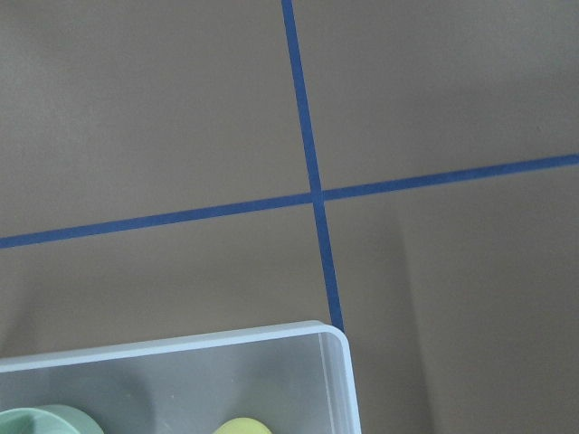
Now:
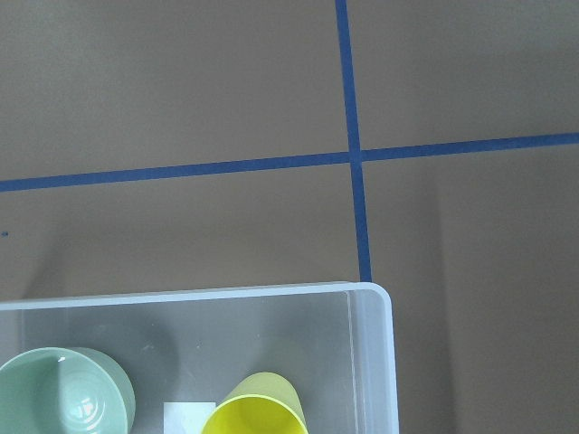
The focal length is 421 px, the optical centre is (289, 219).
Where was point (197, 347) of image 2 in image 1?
[172, 397]
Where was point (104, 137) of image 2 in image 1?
[72, 193]
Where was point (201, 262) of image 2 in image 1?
[172, 311]
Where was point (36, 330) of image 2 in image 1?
[11, 390]
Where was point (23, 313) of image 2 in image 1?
out of view
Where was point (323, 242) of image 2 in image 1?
[291, 283]
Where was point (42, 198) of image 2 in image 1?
[13, 257]
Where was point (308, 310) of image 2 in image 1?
[280, 352]
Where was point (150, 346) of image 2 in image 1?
[125, 399]
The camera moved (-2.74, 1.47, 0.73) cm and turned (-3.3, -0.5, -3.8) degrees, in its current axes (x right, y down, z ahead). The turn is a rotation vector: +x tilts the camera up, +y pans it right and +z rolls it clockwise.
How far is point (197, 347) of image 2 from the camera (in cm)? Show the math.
Match in image 1: (172, 397)
Lens distortion: small
Corrected for the turn = (172, 397) rotated by (3.3, 0.5, 3.8) degrees = (168, 361)
Shift in x = 168 − 197 = -29 px
Pixels from centre = 168 − 289 = -121 px
Depth = (focal length × move right − pixels from centre × move ahead) ÷ shift = (421 × (-2.74) − (-121) × 0.73) ÷ (-29) = (-1153.54 − (-88.33)) ÷ (-29) = -1065.21 ÷ (-29) = 36.7 cm
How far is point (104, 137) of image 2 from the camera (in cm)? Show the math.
Match in image 1: (72, 193)
Lens distortion: small
Corrected for the turn = (72, 193) rotated by (3.3, 0.5, 3.8) degrees = (78, 154)
Shift in x = 78 − 104 = -26 px
Pixels from centre = 78 − 289 = -211 px
Depth = (focal length × move right − pixels from centre × move ahead) ÷ shift = (421 × (-2.74) − (-211) × 0.73) ÷ (-26) = (-1153.54 − (-154.03)) ÷ (-26) = -999.51 ÷ (-26) = 38.4 cm
